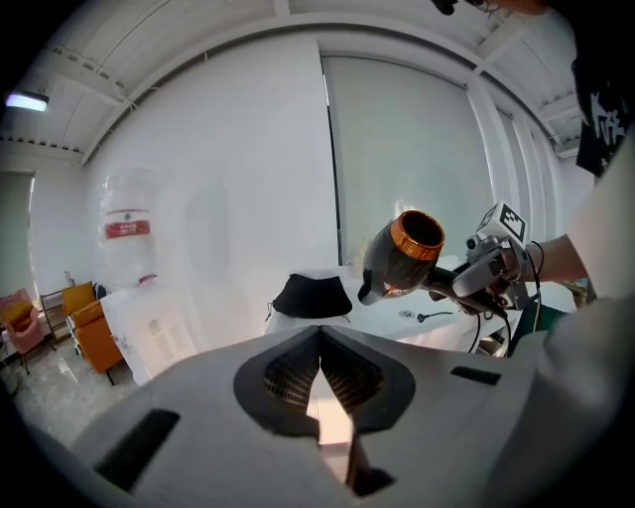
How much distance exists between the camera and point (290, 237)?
2.358 feet

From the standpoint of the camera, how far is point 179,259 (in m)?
0.727

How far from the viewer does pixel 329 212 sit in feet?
2.319

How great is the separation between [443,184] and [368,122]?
2.229 feet

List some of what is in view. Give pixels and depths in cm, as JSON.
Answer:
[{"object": "dark bag", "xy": [313, 296], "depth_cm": 51.7}, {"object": "dryer", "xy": [402, 253], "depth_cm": 14.6}]

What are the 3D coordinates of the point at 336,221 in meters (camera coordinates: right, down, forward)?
(0.087, -0.154, 0.717)

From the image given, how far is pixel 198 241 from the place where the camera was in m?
0.718

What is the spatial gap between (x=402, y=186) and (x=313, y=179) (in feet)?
1.915

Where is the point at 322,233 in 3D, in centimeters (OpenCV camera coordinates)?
(1.9, -9.5, 71.7)

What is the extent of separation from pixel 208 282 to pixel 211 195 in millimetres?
489

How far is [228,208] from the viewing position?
2.304 feet

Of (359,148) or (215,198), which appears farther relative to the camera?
(359,148)

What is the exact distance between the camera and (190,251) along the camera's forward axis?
2.373 feet

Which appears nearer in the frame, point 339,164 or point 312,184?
point 312,184

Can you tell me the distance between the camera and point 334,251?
0.727 metres

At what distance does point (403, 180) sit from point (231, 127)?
43.60 inches

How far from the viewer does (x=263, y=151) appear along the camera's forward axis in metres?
0.673

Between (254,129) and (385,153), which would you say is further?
(385,153)
